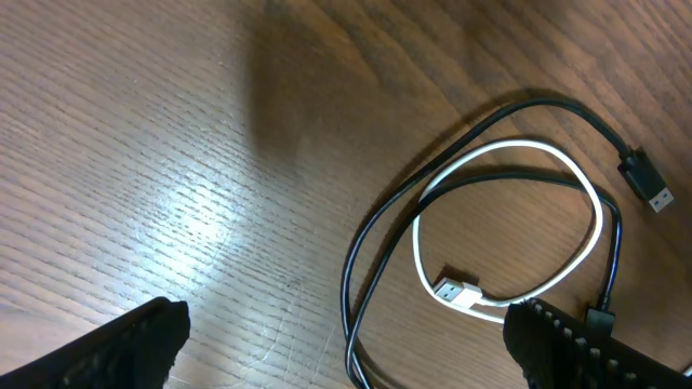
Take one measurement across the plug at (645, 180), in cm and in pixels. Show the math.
True size: about 1.6 cm
Endpoints: (633, 189), (657, 173)
Apparent size = sqrt((657 - 633)^2 + (189 - 173)^2) = 29 px
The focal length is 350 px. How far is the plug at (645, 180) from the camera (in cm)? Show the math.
Depth = focal length * true size / apparent size = 350 * 1.6 / 29 = 19.3 cm
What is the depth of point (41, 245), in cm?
16.5
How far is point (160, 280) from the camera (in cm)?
17.9
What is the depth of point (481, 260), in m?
0.20
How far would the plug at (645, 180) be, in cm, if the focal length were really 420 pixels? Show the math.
Depth = focal length * true size / apparent size = 420 * 1.6 / 29 = 23.2 cm
